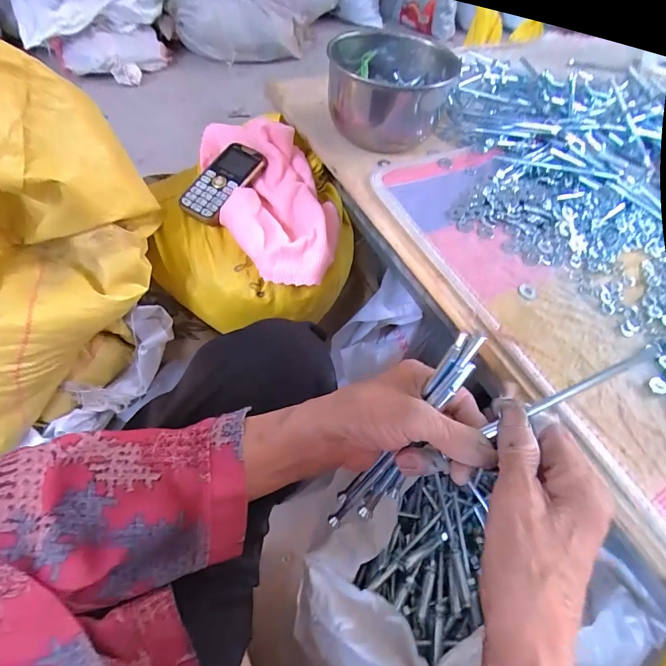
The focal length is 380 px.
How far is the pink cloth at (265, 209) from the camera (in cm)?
50.2
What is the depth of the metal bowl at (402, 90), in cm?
57.0
